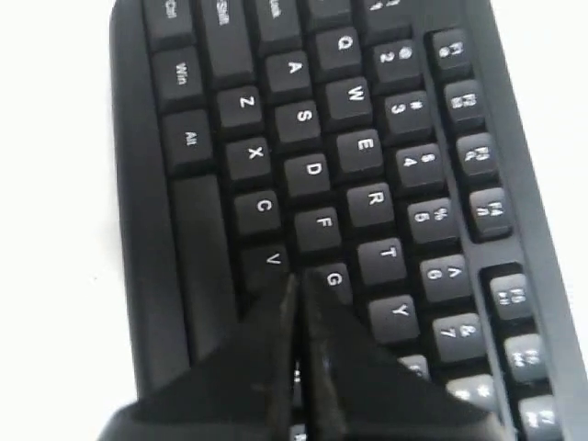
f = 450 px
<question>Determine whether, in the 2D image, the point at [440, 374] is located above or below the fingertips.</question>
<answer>Below</answer>
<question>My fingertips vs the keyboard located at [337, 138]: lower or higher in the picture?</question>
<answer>Lower</answer>
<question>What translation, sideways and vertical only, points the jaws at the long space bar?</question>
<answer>Left 3.3 cm, then up 0.8 cm</answer>
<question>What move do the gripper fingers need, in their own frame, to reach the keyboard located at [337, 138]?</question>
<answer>Right 1.4 cm, then up 4.0 cm, then forward 5.3 cm</answer>
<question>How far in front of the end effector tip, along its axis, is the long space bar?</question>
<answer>About 4.0 cm</answer>
